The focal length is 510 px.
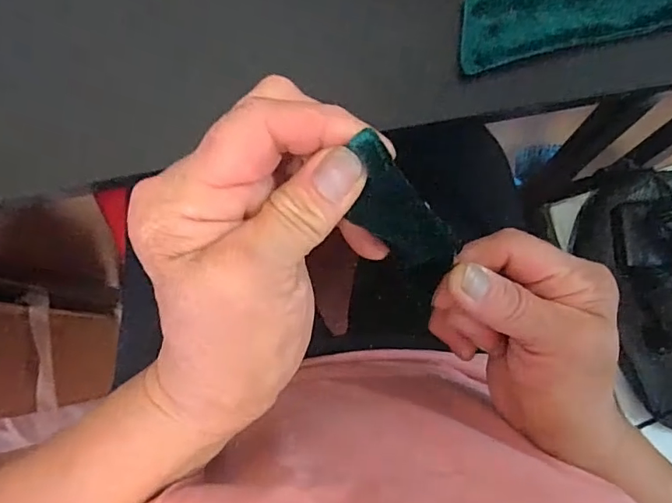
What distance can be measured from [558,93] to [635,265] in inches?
12.34

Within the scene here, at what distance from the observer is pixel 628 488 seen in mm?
234

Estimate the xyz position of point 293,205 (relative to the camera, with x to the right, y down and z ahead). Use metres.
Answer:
(-0.014, -0.016, 0.179)

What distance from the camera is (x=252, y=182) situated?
0.579 feet

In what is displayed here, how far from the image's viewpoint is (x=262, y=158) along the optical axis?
17.4 cm

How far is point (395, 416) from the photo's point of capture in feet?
0.891

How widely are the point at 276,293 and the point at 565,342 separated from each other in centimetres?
13.3

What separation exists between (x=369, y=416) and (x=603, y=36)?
0.810ft

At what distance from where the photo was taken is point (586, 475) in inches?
8.93

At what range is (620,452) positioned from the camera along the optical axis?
0.234m

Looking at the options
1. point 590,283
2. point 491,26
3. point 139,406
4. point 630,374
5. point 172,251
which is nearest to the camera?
point 172,251

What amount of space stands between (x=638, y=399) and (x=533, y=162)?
448 millimetres

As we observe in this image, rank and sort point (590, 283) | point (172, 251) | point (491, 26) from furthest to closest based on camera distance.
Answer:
point (491, 26) → point (590, 283) → point (172, 251)

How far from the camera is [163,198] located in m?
0.170

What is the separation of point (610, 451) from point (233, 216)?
0.682 feet

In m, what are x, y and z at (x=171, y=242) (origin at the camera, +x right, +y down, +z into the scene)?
(-0.052, -0.002, 0.167)

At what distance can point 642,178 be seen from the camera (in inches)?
20.99

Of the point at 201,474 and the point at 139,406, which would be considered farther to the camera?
the point at 201,474

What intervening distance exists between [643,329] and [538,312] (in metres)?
0.369

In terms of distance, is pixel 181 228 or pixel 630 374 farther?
pixel 630 374

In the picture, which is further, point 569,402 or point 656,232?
point 656,232

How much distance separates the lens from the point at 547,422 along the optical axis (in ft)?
0.745

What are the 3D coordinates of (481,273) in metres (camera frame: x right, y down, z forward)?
(0.066, 0.010, 0.224)
